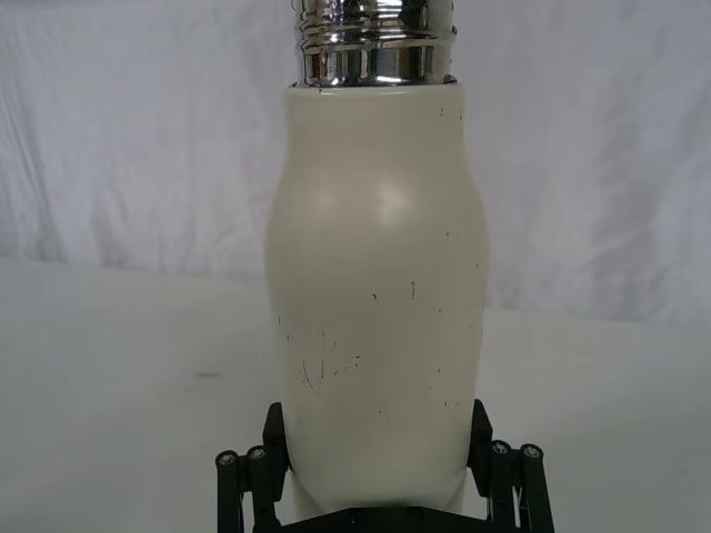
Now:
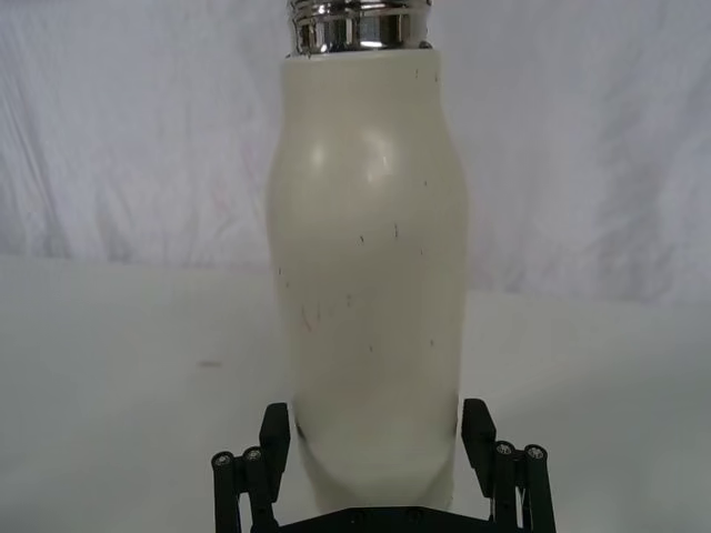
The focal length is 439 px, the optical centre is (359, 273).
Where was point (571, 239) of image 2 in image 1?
[568, 258]
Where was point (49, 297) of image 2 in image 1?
[42, 301]
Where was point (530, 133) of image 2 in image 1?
[530, 153]
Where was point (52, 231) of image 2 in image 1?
[46, 233]
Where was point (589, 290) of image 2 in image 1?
[584, 308]
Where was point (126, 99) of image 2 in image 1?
[127, 104]
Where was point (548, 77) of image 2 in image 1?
[549, 99]
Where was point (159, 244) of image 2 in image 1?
[155, 250]
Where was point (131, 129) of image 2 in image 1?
[131, 134]
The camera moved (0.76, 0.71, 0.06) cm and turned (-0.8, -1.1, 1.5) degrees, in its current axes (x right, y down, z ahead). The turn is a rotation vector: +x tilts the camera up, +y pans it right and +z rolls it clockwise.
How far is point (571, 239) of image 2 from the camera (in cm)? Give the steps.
In image 1: (568, 258)
Lens distortion: small
Corrected for the turn = (568, 258) rotated by (0.8, 1.1, -1.5) degrees = (578, 246)
Shift in x = 578 - 571 = 7 px, too small to triangulate
Depth ≈ 44.9 cm
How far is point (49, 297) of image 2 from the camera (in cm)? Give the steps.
In image 1: (42, 301)
Lens distortion: small
Corrected for the turn = (42, 301) rotated by (0.8, 1.1, -1.5) degrees = (56, 303)
Shift in x = 56 - 49 = 7 px, too small to triangulate
Depth ≈ 47.9 cm
